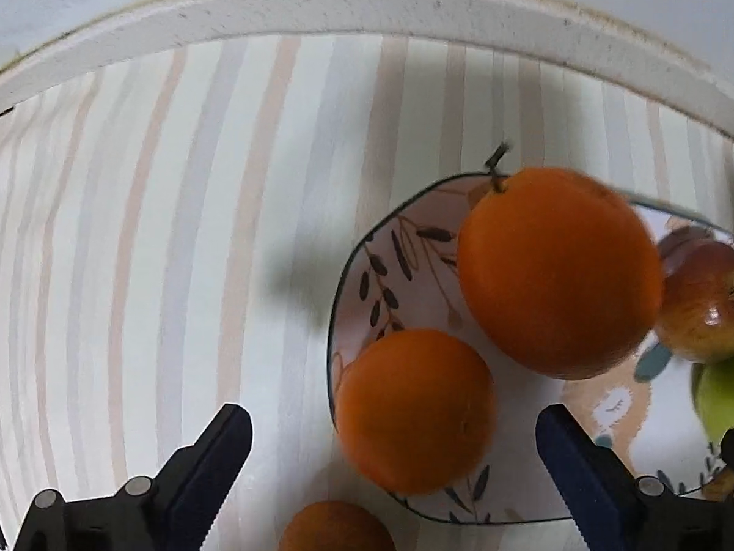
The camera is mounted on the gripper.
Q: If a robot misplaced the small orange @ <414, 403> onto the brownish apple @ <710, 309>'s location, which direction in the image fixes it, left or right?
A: left
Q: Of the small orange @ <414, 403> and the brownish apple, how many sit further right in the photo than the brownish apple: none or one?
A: none
